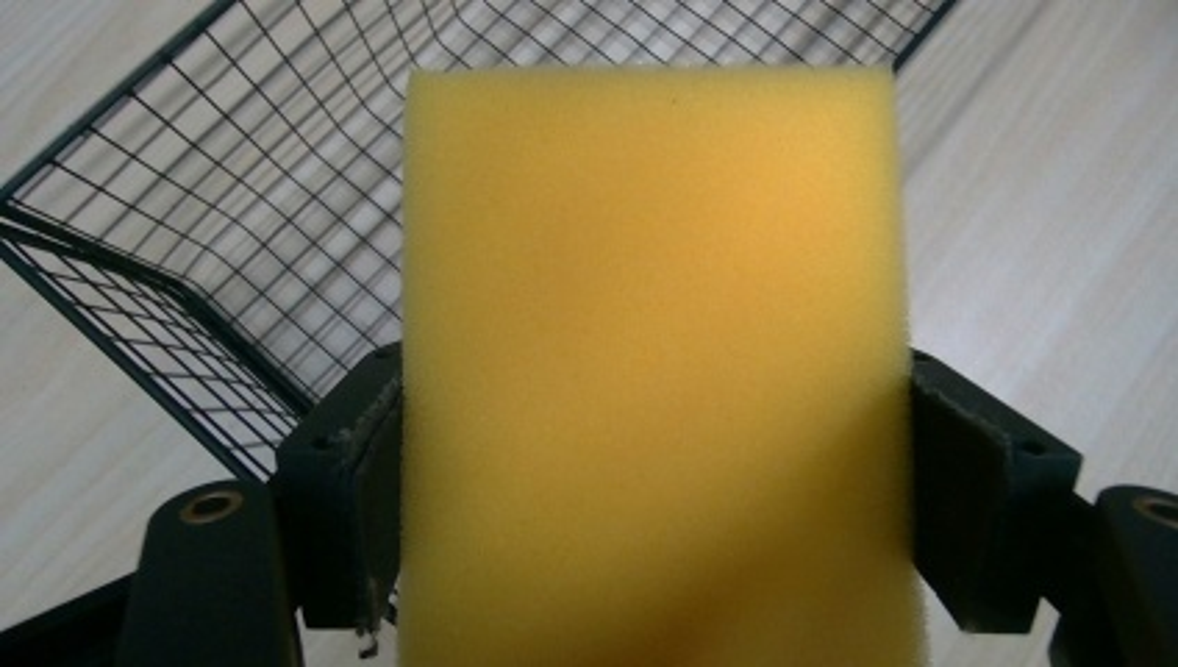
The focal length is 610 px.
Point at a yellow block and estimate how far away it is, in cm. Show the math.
Pixel: (657, 343)
Opposite edges: (407, 368), (907, 368)
Size in pixels = 907 - 407 = 500 px
Physical size: about 6.5 cm
Distance = focal length * physical size / size in pixels = 610 * 6.5 / 500 = 7.9 cm
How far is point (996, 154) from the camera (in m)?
0.238
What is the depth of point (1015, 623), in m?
0.070
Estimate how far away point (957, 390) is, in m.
0.078
